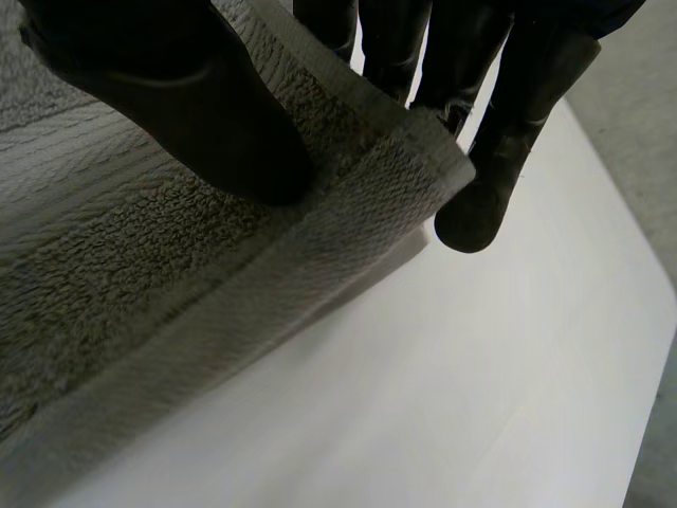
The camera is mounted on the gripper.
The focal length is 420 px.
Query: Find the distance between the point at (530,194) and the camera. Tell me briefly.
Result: Around 464 mm.
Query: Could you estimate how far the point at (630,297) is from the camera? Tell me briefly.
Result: Estimated at 489 mm.
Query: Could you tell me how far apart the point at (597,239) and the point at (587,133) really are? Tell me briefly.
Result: Straight line: 157 mm.
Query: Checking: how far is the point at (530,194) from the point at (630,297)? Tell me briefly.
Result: The distance is about 180 mm.
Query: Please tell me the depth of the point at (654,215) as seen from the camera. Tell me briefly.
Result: 542 mm or so.
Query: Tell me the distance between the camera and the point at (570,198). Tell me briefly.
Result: 498 mm.
